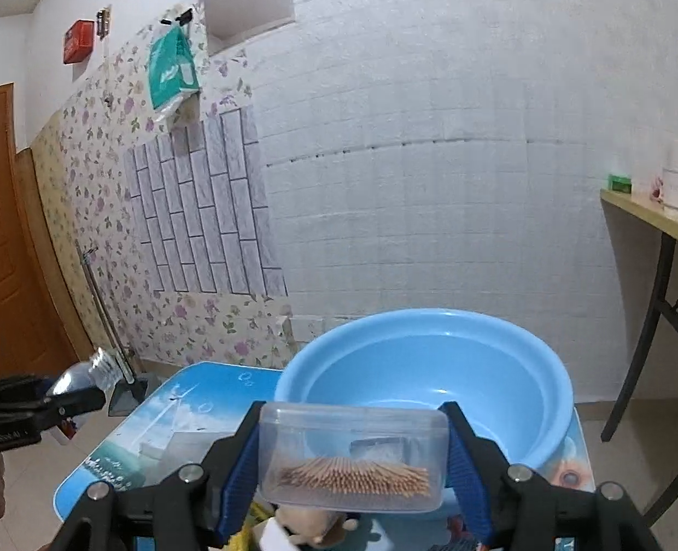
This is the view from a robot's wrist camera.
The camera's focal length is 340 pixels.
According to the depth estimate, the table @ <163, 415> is 39 cm from the camera.
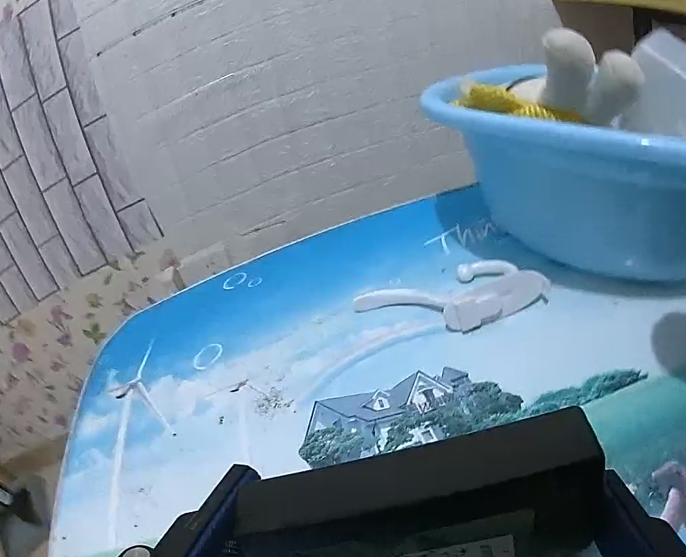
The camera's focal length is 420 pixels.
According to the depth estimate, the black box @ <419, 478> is 8 cm from the camera.
